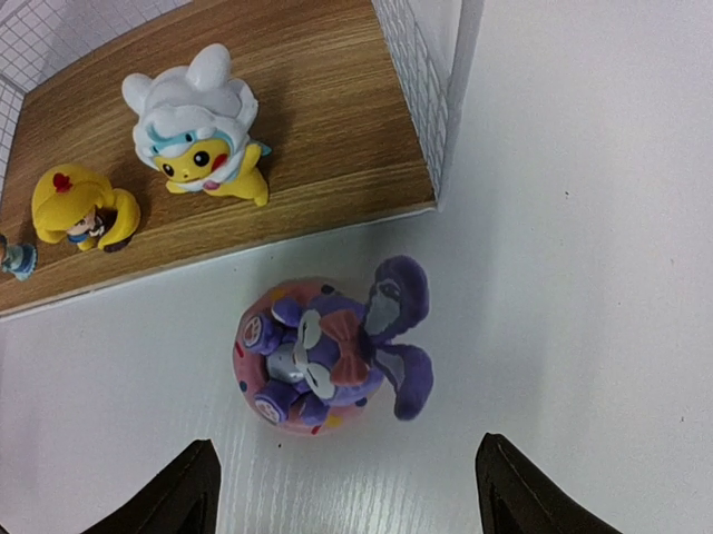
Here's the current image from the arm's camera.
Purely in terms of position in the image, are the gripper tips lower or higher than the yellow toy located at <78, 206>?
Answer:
lower
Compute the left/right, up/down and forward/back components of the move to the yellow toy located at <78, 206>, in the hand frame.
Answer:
10.9 cm to the left, then 5.4 cm up, then 6.7 cm forward
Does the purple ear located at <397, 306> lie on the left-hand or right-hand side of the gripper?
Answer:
right
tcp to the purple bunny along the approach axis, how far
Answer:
2.7 cm
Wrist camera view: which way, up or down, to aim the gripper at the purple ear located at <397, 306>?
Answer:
up
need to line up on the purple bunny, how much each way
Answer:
0.4 cm to the left, then 1.7 cm up
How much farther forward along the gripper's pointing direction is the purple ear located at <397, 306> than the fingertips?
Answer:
1.4 cm
